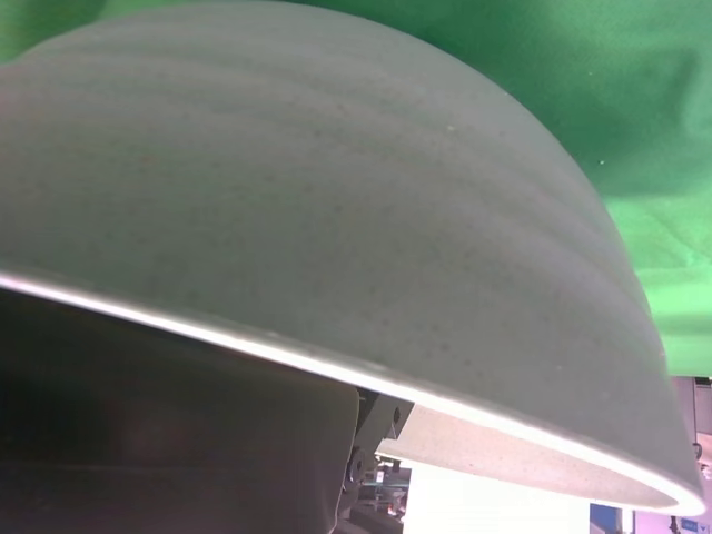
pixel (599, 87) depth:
4.7 inches
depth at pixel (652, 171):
5.9 inches
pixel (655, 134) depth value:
5.2 inches
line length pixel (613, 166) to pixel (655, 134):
0.8 inches
